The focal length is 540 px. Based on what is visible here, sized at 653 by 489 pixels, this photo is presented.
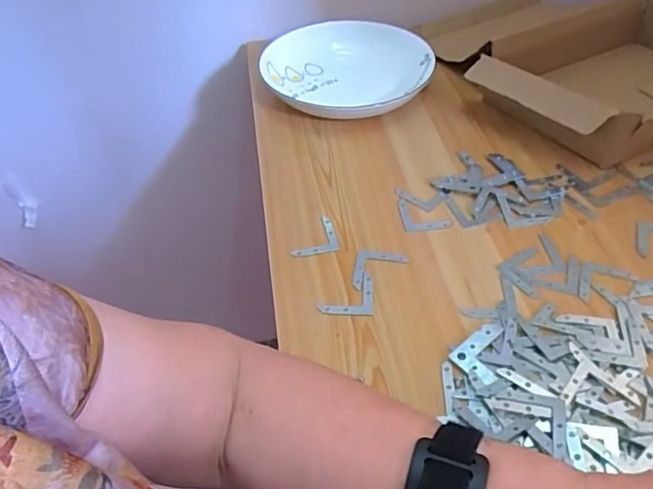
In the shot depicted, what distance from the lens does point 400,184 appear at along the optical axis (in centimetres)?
52.9

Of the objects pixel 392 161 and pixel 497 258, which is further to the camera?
pixel 392 161

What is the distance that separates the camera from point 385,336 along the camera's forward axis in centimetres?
40.2

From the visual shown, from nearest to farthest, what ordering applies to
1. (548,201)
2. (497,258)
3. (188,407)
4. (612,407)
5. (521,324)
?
(188,407), (612,407), (521,324), (497,258), (548,201)

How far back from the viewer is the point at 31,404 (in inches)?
7.59

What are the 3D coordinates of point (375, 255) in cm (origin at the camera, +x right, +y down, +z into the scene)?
(4.2, 0.9, 46.0)

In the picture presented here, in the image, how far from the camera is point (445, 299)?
422 millimetres

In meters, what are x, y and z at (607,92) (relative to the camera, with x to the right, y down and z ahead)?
(0.331, -0.179, 0.637)

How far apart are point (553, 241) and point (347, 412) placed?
0.903 feet

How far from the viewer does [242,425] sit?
297mm

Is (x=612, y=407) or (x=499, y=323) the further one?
(x=499, y=323)

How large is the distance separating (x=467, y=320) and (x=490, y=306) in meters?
0.028

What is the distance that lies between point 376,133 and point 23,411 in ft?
1.546

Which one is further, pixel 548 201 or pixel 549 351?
pixel 548 201

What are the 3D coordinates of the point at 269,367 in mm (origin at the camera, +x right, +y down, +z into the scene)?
(-33, 71, 314)

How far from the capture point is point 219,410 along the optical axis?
29.1 centimetres

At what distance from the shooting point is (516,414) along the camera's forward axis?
0.348 metres

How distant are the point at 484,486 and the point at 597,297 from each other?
231 mm

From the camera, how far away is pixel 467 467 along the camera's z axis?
0.850ft

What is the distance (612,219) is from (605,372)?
0.178 metres

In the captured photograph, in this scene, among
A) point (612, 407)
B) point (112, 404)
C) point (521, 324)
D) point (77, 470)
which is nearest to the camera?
point (77, 470)

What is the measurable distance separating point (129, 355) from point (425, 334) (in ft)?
0.713

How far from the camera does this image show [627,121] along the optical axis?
51.0 centimetres
